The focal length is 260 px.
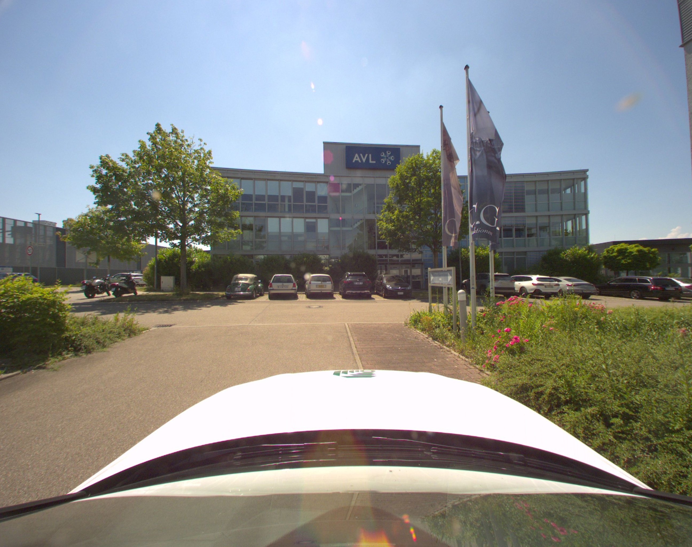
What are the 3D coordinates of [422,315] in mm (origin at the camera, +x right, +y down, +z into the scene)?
(2097, 1250, 7553)

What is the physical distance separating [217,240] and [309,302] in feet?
26.5

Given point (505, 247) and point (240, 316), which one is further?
point (505, 247)

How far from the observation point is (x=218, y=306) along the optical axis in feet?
39.3

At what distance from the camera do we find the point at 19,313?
481 centimetres

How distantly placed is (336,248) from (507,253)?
698 inches

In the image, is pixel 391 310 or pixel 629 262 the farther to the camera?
pixel 629 262

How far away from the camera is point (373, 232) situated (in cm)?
3127

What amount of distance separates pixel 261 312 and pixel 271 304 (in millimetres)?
2485

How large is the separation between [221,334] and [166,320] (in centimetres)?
337

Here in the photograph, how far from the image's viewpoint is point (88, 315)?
21.1ft

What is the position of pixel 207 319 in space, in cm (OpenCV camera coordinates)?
(-480, 159, 871)

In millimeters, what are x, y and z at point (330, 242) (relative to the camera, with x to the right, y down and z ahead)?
(-2083, -2932, 26020)

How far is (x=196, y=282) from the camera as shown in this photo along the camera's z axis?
19.8 meters

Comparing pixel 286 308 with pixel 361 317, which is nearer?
pixel 361 317

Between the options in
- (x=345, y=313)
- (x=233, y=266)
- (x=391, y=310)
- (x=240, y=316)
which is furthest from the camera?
(x=233, y=266)

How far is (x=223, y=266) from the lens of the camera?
2021 centimetres

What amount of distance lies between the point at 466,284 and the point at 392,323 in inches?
533

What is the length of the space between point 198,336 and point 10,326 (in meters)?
3.01

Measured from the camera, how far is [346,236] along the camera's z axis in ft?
92.7

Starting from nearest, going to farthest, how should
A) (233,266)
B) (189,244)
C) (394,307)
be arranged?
(394,307)
(189,244)
(233,266)

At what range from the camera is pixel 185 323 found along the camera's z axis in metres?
8.07

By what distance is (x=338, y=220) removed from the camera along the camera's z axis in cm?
2987
